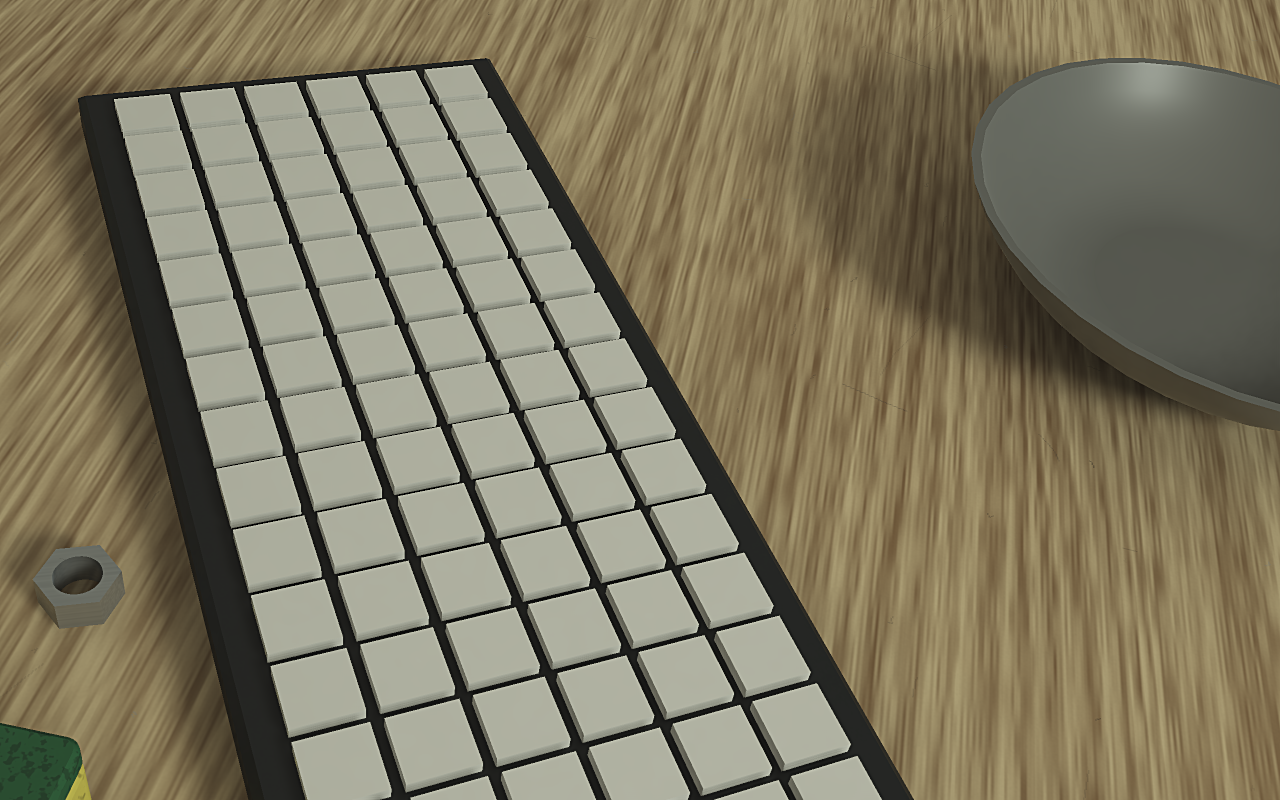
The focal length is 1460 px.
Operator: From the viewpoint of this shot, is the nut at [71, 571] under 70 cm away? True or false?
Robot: True.
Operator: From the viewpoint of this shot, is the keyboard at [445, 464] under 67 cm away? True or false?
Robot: True.
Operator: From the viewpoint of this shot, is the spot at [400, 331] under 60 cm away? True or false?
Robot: True.
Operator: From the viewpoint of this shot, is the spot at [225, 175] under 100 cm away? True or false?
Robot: True.
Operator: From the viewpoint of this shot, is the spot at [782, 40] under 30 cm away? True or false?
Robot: False.
